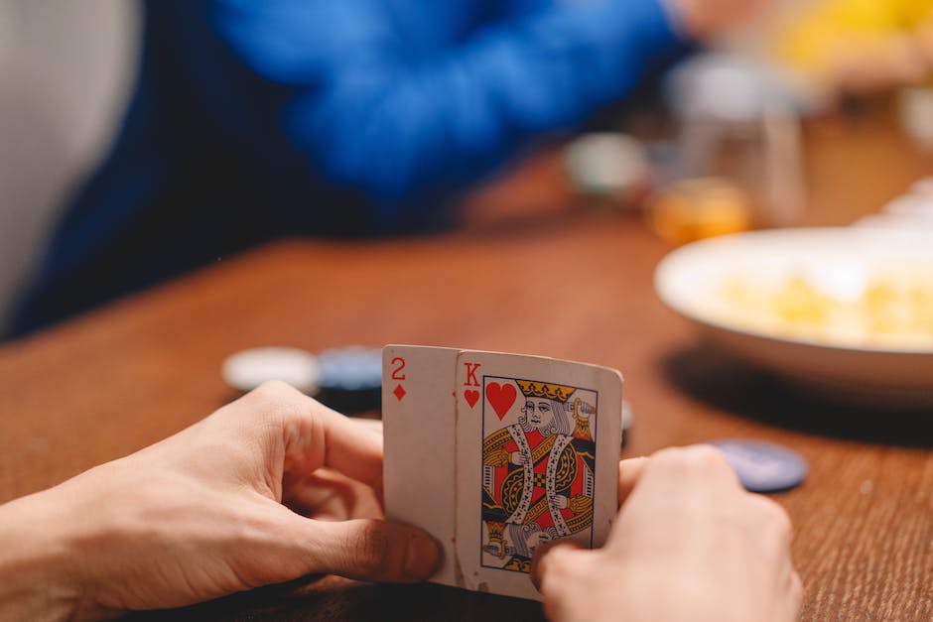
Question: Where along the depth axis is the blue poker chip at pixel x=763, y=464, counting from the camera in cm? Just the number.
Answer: 54.4

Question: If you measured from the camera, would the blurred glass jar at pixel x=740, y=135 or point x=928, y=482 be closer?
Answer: point x=928, y=482

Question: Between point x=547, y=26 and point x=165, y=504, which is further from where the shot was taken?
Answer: point x=547, y=26

